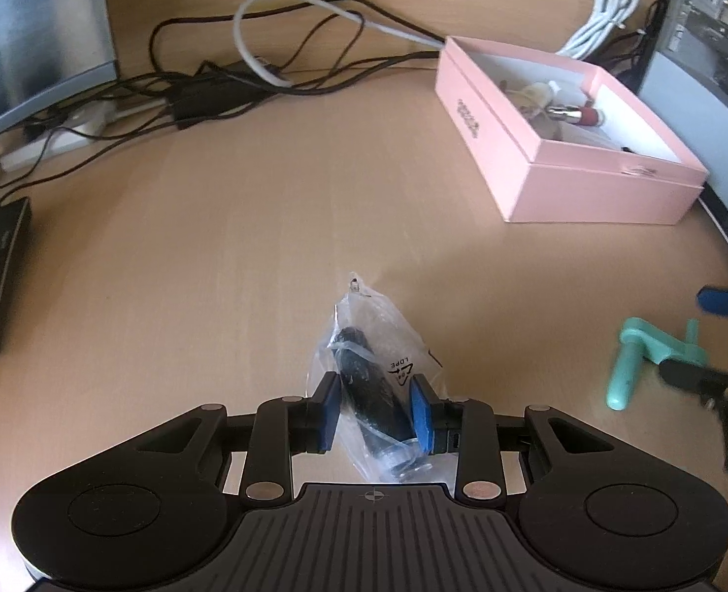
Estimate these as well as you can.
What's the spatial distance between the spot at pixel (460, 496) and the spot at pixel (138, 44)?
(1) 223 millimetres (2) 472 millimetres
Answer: (2) 472 millimetres
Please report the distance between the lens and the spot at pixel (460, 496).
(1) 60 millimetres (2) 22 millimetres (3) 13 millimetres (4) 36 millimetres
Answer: (1) 60 millimetres
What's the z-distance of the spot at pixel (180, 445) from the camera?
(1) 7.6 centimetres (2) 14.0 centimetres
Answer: (1) 7.6 centimetres
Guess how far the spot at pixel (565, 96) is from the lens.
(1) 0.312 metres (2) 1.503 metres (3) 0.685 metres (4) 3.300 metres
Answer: (1) 0.312 metres
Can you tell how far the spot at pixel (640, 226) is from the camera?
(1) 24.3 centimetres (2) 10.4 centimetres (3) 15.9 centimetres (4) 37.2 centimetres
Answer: (1) 24.3 centimetres
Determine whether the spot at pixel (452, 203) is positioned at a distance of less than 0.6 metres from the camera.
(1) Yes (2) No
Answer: (1) Yes
